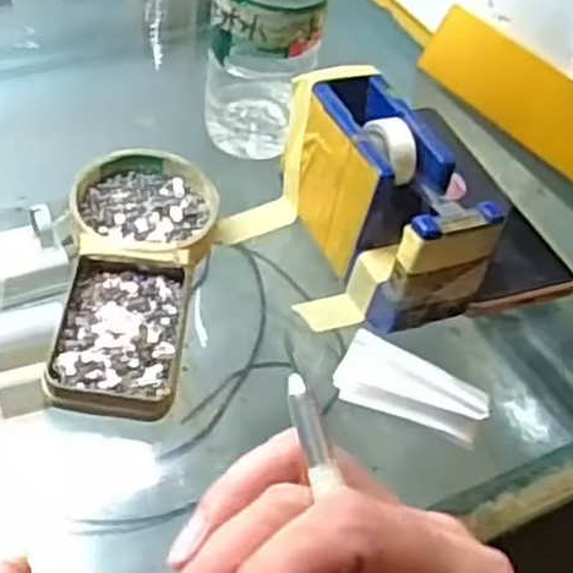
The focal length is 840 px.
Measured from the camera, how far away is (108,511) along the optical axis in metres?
0.36

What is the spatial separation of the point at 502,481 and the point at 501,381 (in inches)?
10.60

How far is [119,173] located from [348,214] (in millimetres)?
141

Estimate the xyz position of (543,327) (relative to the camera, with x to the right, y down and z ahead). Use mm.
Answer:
(199, 31, 705)

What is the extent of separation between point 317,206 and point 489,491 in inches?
6.70

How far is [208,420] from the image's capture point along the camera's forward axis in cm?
60.2

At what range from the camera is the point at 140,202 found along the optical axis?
1.552 ft

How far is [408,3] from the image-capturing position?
688 mm

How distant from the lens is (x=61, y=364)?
0.39m

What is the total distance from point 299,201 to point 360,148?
0.247 ft

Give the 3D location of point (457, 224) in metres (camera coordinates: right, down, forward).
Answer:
(0.076, -0.029, 0.397)

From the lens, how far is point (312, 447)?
22.3 centimetres

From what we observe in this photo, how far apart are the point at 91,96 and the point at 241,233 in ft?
1.37

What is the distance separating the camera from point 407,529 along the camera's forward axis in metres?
0.20

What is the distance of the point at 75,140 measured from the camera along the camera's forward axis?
789 mm

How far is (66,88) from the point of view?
83.7 cm

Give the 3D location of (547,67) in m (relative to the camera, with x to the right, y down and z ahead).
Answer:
(0.171, -0.147, 0.580)
